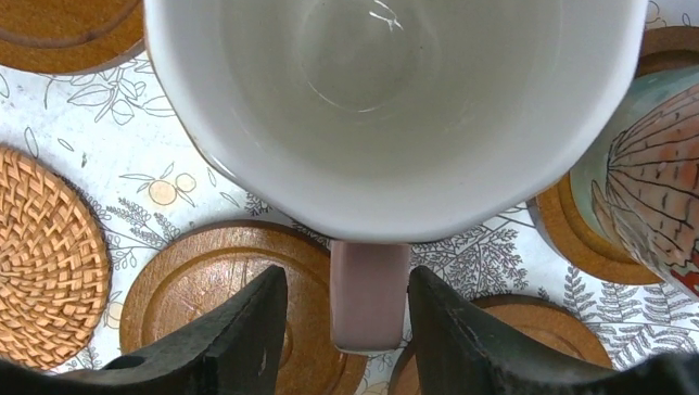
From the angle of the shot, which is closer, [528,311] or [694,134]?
[694,134]

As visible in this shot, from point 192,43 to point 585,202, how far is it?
6.66 inches

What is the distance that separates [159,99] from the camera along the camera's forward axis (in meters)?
0.192

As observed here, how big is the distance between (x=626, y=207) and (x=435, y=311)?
3.73 inches

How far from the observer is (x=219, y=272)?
201mm

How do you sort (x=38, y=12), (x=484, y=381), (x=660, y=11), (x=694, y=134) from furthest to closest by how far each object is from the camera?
(x=660, y=11) → (x=38, y=12) → (x=694, y=134) → (x=484, y=381)

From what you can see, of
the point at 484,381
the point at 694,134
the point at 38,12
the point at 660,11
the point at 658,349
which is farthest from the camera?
the point at 658,349

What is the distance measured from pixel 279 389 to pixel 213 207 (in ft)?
0.292

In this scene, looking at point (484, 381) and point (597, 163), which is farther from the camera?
point (597, 163)

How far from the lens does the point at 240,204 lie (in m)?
0.203

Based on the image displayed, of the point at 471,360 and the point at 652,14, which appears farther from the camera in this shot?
the point at 652,14

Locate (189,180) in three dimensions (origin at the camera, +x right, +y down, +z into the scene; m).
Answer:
(-0.068, -0.007, 0.200)

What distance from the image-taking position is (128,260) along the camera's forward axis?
20.5cm

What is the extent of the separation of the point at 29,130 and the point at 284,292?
0.134 metres

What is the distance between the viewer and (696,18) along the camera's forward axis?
0.197 metres

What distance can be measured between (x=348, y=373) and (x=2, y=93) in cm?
18.7

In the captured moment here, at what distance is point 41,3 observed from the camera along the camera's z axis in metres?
0.175

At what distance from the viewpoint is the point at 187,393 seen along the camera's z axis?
6.0cm

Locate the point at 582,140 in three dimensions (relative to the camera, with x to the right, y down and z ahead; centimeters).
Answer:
(4.0, -1.0, 8.1)

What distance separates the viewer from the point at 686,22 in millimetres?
197

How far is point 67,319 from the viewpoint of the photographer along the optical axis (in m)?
0.204

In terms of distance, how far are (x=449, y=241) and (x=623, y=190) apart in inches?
2.96

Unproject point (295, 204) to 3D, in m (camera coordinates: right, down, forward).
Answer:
(-0.009, 0.001, 0.081)
